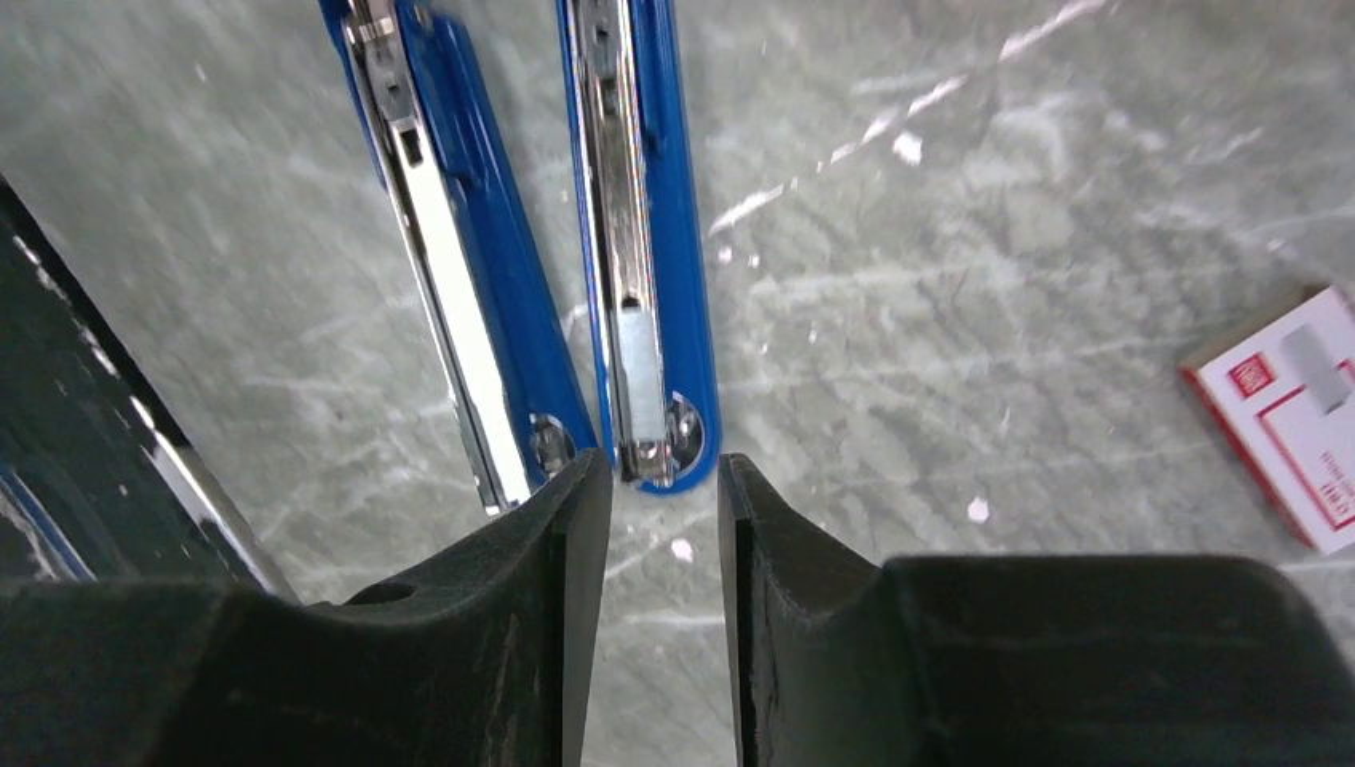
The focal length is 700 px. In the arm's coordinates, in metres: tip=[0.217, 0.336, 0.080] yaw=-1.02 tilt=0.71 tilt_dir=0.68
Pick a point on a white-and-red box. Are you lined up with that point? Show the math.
White-and-red box: pixel (1272, 374)
Spot straight below the gripper: (694, 408)
Offset right in the picture ~ 0.161 m
Offset up in the picture ~ 0.014 m
Picture right, in the arm's axes = (cos(yaw), sin(yaw)) = (cos(-1.02), sin(-1.02)) = (0.523, -0.852)
Picture up, in the arm's axes = (-sin(yaw), cos(yaw)) = (0.852, 0.523)
Move = offset right * picture right + offset up * picture up = 0.161 * (0.523, -0.852) + 0.014 * (0.852, 0.523) = (0.096, -0.130) m
New position = tip + move = (0.217, 0.336) + (0.096, -0.130) = (0.313, 0.206) m
Length of the move = sqrt(0.096**2 + (-0.130)**2) = 0.162 m
Lined up (within 0.02 m)? 0.162 >= 0.02, so no
